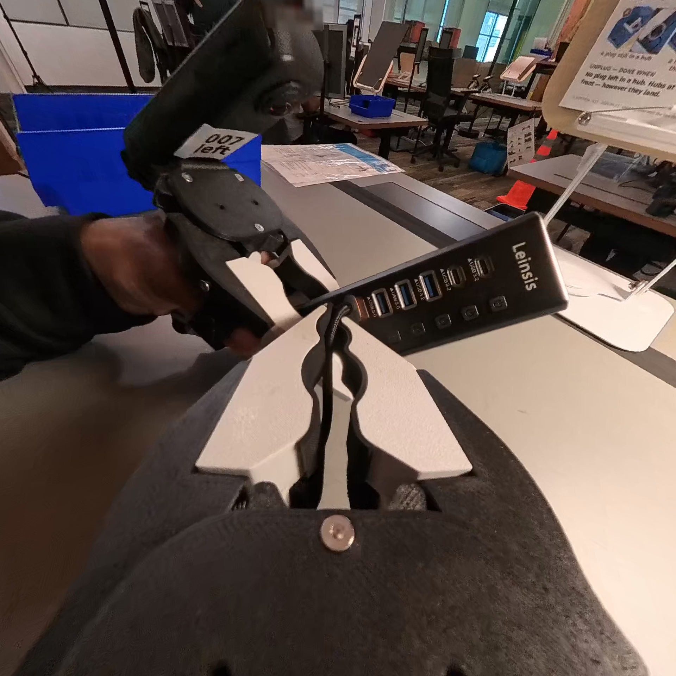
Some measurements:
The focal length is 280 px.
[request] Tell me the distance from the camera to the spot at pixel (x=310, y=452).
[reply] 73 mm.
[request] From the camera, how far is the spot at pixel (x=566, y=70)?
[reply] The depth is 348 mm.
[request] Please tell me the depth of the spot at pixel (x=506, y=313) as seen from the camera.
[reply] 139 mm.
[request] From the camera's point of view, is the spot at pixel (x=457, y=637) or the spot at pixel (x=463, y=389) farther away?
[reply] The spot at pixel (x=463, y=389).
